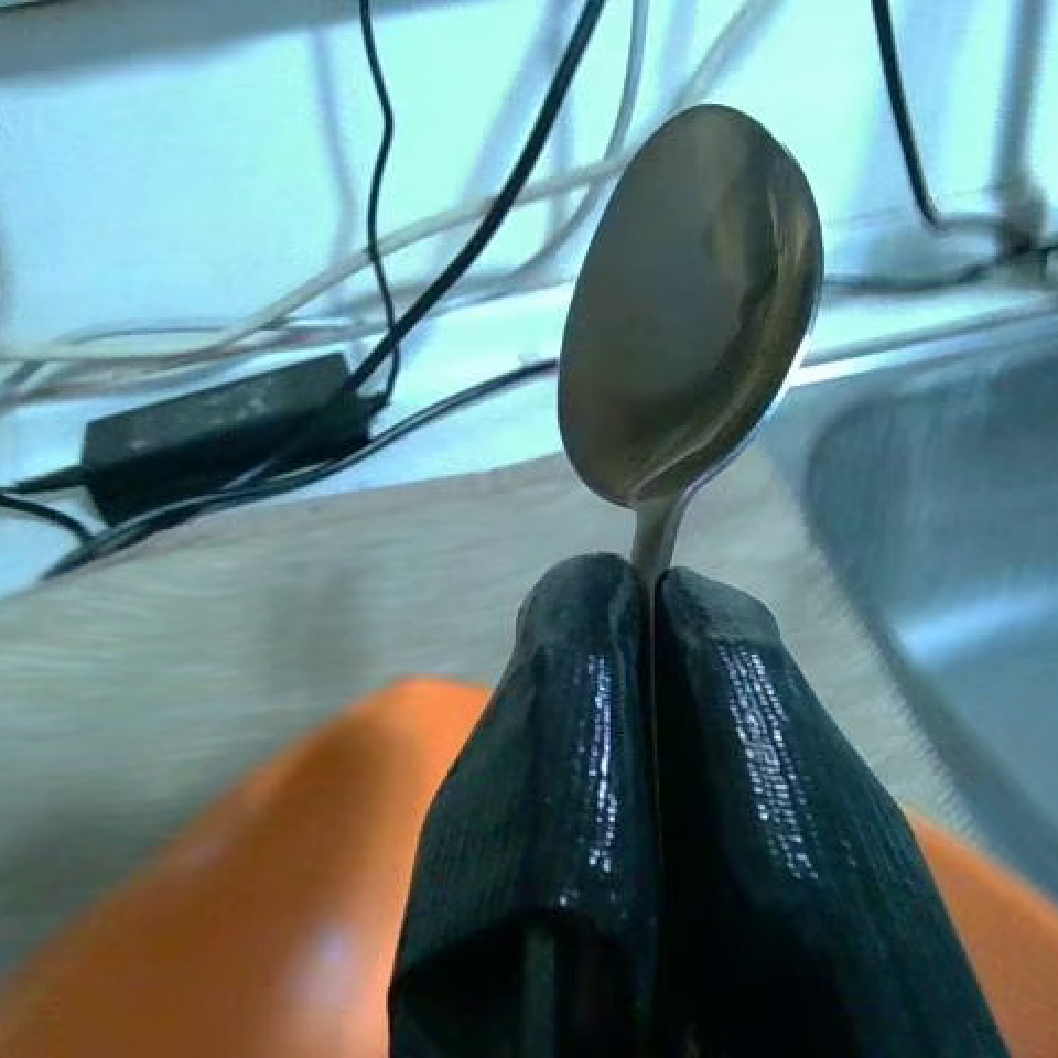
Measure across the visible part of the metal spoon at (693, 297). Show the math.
Actual span ≈ 5.3 cm
Opposite edges: (596, 492), (773, 139)
Span in the image = √((773 - 596)² + (492 - 139)²) = 395 px
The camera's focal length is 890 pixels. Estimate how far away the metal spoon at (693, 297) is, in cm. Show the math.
Distance from the camera = focal length · actual span / span in the image = 890 · 5.3 / 395 = 11.9 cm
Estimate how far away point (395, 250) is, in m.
0.431
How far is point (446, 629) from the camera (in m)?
0.326
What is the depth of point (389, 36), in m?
0.388
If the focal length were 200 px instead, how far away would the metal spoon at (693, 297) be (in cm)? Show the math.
Distance from the camera = focal length · actual span / span in the image = 200 · 5.3 / 395 = 2.7 cm
